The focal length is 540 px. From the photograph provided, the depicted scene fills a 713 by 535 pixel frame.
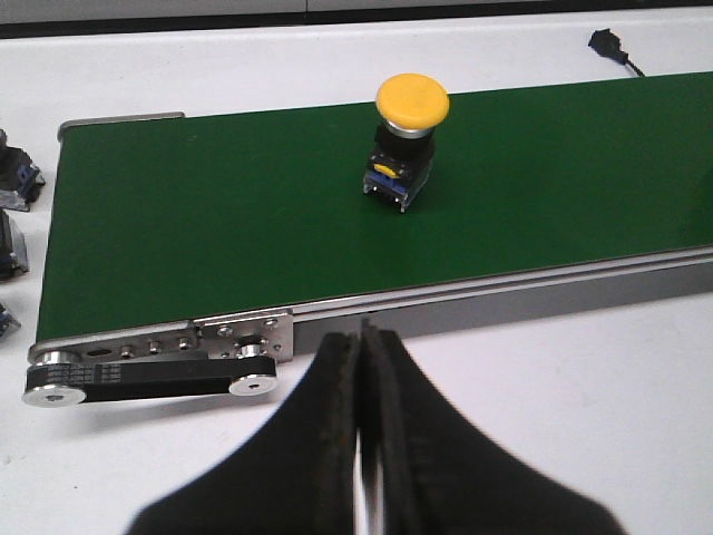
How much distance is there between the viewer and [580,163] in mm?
367

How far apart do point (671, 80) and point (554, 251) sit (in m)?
0.200

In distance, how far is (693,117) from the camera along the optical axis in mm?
399

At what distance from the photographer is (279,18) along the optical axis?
1.762ft

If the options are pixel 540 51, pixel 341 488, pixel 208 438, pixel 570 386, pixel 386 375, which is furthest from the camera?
pixel 540 51

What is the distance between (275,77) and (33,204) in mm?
223

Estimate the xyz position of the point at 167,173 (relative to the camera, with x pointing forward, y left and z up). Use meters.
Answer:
(0.339, 0.117, 0.043)

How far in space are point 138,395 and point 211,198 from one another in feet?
0.385

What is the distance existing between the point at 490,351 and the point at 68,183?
0.286 meters

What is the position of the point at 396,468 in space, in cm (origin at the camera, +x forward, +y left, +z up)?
(7.3, -0.5, -3.0)

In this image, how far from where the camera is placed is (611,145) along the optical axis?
1.241 ft

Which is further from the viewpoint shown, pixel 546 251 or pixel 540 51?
pixel 540 51

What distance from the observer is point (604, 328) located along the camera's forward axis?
38.0 centimetres

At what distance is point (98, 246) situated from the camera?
307 millimetres

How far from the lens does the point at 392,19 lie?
557 millimetres

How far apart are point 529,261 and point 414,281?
0.231ft

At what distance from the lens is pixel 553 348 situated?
369 millimetres

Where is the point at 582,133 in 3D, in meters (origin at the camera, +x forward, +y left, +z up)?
(0.383, -0.157, 0.076)

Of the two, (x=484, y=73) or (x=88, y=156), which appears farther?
(x=484, y=73)

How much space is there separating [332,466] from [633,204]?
338 mm

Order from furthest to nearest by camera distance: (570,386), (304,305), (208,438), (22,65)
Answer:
1. (22,65)
2. (570,386)
3. (208,438)
4. (304,305)

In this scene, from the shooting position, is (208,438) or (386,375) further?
(208,438)

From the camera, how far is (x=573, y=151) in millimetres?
373
